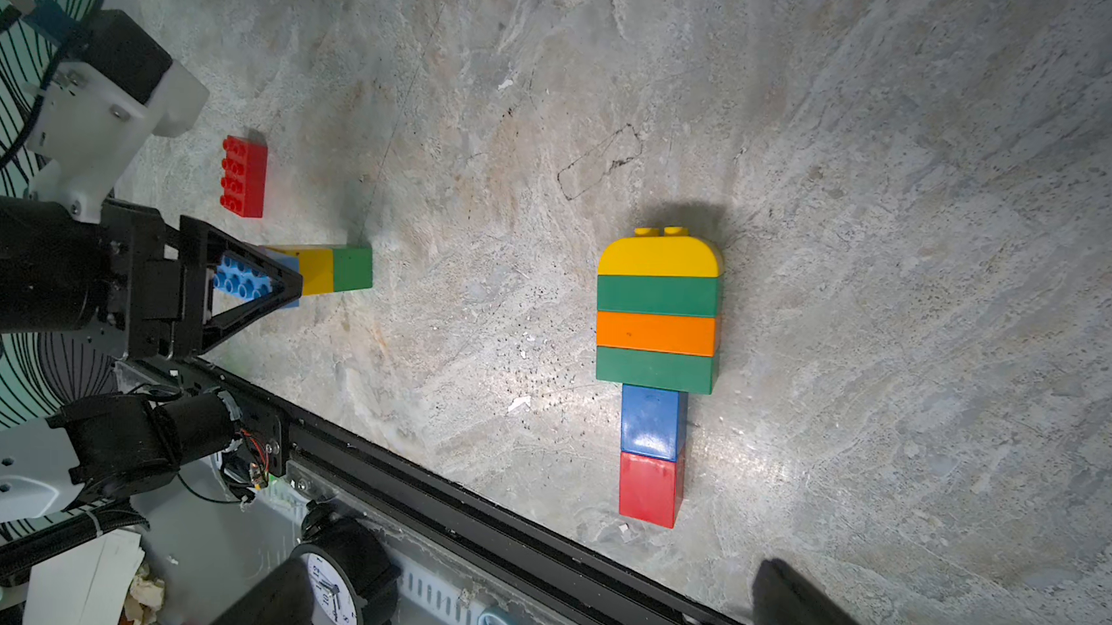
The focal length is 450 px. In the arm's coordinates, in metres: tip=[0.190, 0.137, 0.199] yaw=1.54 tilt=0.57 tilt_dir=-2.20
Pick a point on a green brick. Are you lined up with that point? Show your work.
Green brick: pixel (640, 367)
Where the gripper would land: (672, 390)
Gap right in the picture ≈ -0.017 m
Gap up in the picture ≈ 0.010 m
Picture right, in the arm's axes = (cos(yaw), sin(yaw)) = (cos(1.54), sin(1.54)) = (0.031, 1.000)
Picture up, in the arm's axes = (-sin(yaw), cos(yaw)) = (-1.000, 0.031)
Move = gap right × picture right + gap up × picture up = -0.017 × (0.031, 1.000) + 0.010 × (-1.000, 0.031) = (-0.011, -0.017) m
Goal = tip + move = (0.190, 0.137) + (-0.011, -0.017) = (0.179, 0.120) m
Length of the move = √((-0.011)² + (-0.017)²) = 0.02025 m
Lined up (within 0.02 m)? 0.02025 ≥ 0.02, so no
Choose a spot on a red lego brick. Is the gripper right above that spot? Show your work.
Red lego brick: pixel (649, 477)
Where the gripper would land: (672, 390)
Gap right in the picture ≈ -0.010 m
Gap up in the picture ≈ -0.050 m
Picture right, in the arm's axes = (cos(yaw), sin(yaw)) = (cos(1.54), sin(1.54)) = (0.031, 1.000)
Picture up, in the arm's axes = (-sin(yaw), cos(yaw)) = (-1.000, 0.031)
Move = gap right × picture right + gap up × picture up = -0.010 × (0.031, 1.000) + (-0.050) × (-1.000, 0.031) = (0.050, -0.012) m
Goal = tip + move = (0.190, 0.137) + (0.050, -0.012) = (0.240, 0.125) m
Length of the move = √(0.050² + (-0.012)²) = 0.051 m
Lined up (within 0.02 m)? 0.051 ≥ 0.02, so no
